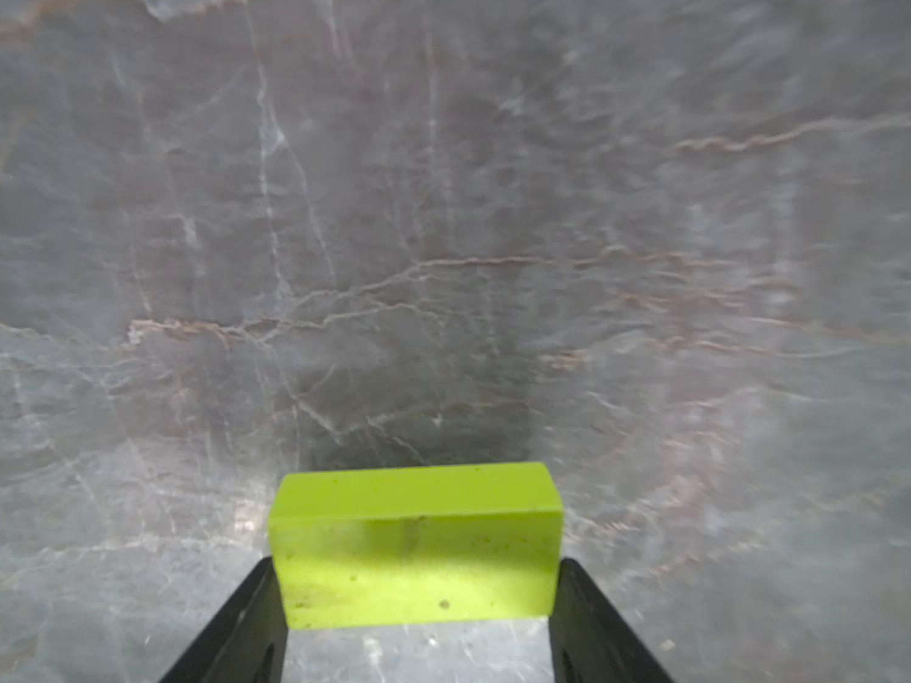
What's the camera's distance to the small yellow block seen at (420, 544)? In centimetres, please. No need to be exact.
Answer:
About 9cm.
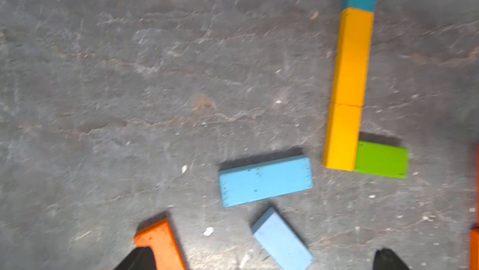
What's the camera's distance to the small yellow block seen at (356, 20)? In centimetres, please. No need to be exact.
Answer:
About 30cm.
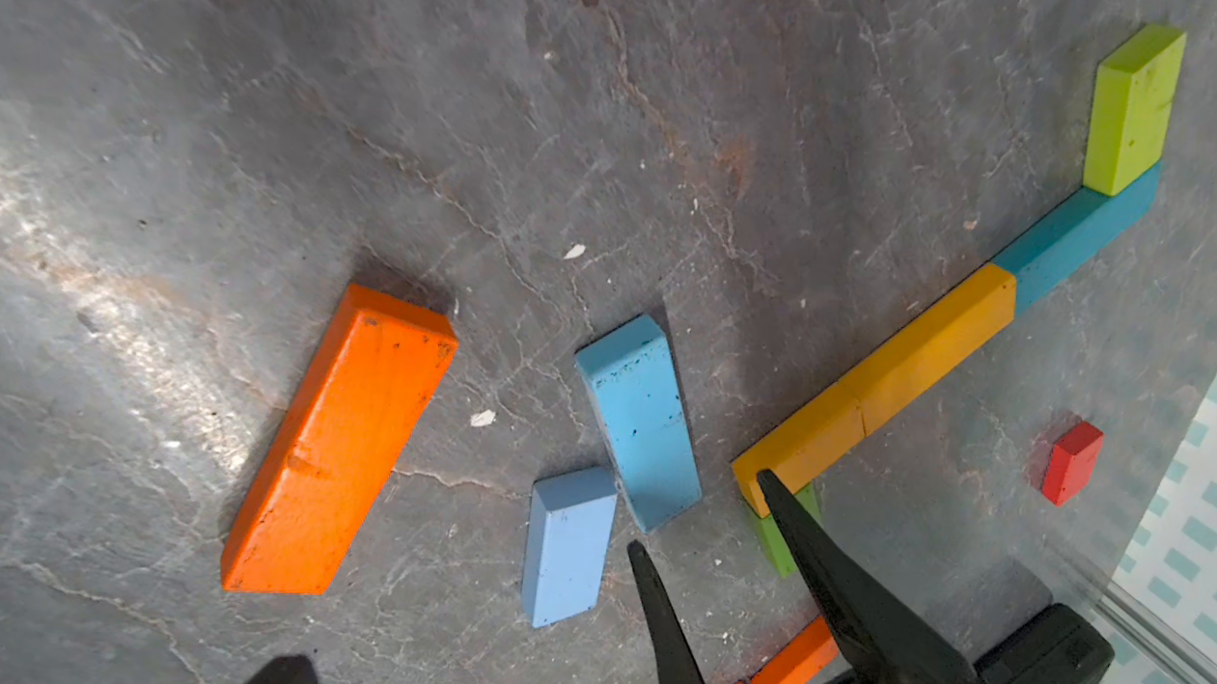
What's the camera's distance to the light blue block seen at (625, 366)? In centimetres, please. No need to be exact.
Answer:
About 21cm.
